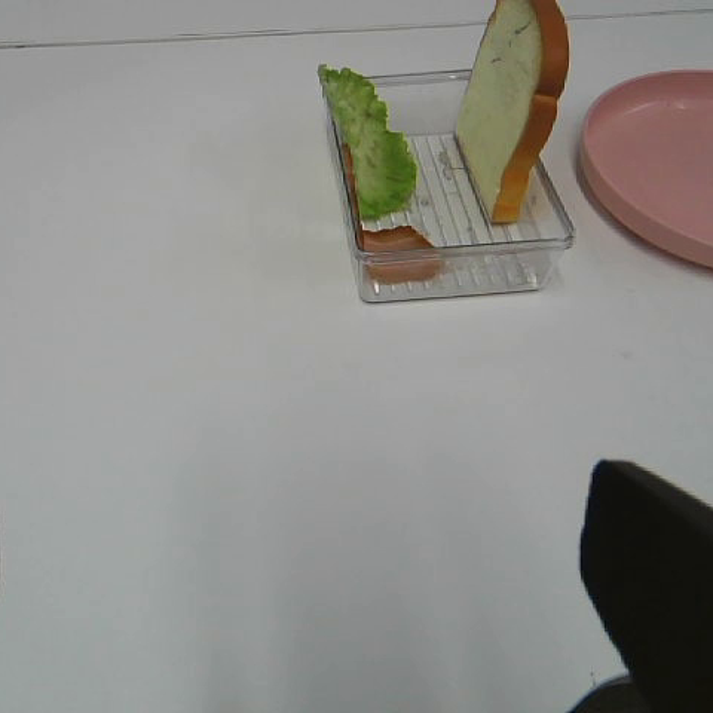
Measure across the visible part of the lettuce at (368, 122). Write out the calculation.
Actual span ≈ 10.2 cm
Opposite edges: (354, 71), (394, 211)
Span in the image = √((394 − 354)² + (211 − 71)²) = 146 px
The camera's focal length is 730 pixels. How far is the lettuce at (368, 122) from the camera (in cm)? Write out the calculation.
Distance = focal length × actual span ÷ span in the image = 730 × 10.2 ÷ 146 = 51.0 cm
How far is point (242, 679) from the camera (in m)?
0.329
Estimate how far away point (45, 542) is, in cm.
37.3
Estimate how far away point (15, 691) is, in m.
0.328
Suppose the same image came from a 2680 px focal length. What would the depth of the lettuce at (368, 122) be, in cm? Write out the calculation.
Distance = focal length × actual span ÷ span in the image = 2680 × 10.2 ÷ 146 = 187.2 cm
